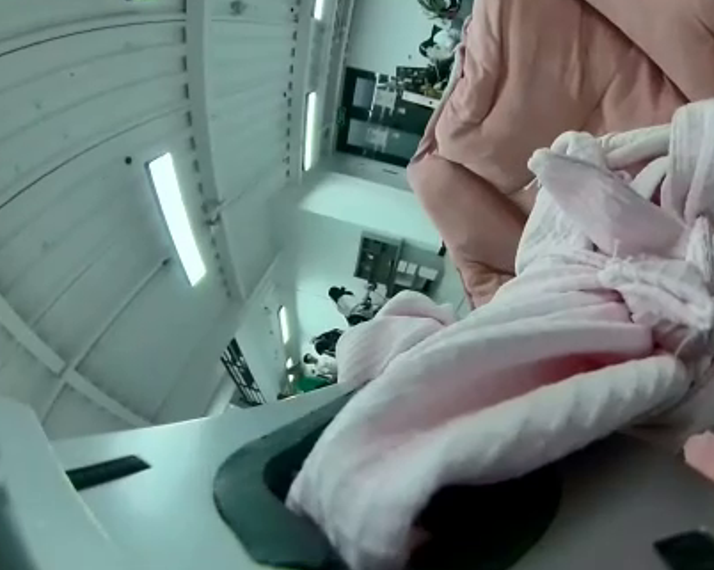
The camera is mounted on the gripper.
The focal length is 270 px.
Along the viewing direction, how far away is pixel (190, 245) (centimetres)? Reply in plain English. Estimated at 214 cm.
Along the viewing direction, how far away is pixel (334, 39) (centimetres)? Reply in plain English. Estimated at 349 cm.
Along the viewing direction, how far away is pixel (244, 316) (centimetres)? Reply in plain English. Estimated at 391 cm.
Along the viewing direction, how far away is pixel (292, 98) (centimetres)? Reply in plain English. Estimated at 357 cm.
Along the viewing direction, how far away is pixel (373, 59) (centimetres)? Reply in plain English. Estimated at 369 cm.
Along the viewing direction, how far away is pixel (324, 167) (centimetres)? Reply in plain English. Estimated at 480 cm.
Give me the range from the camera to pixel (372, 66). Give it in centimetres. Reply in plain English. Approximately 377 cm.
